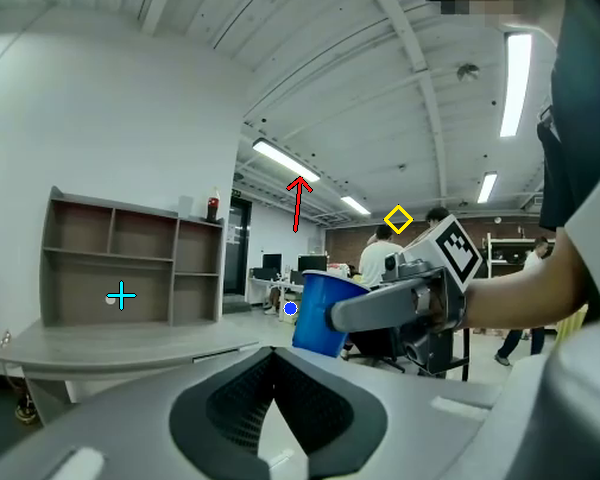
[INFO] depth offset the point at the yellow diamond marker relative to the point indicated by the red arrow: 1.18 meters
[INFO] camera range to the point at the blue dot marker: 3.32 meters
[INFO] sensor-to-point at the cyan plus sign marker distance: 0.61 meters
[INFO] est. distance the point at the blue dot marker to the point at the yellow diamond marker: 3.88 meters
